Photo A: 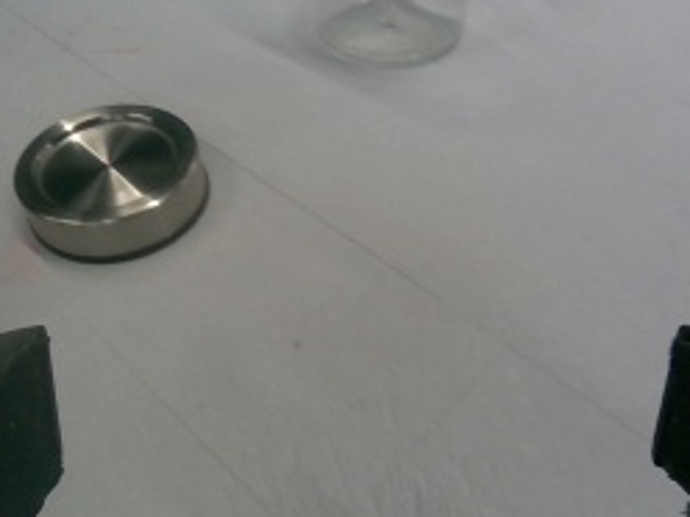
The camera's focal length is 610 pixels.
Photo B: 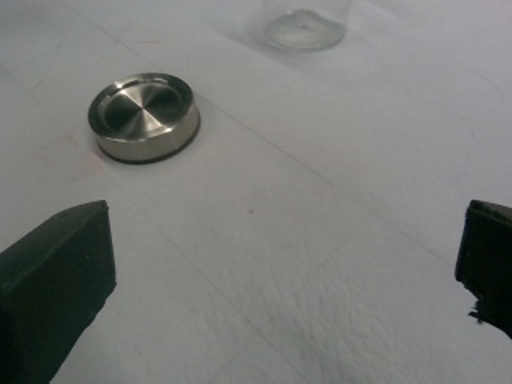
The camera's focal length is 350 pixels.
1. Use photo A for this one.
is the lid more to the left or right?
Left.
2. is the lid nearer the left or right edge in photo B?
Left.
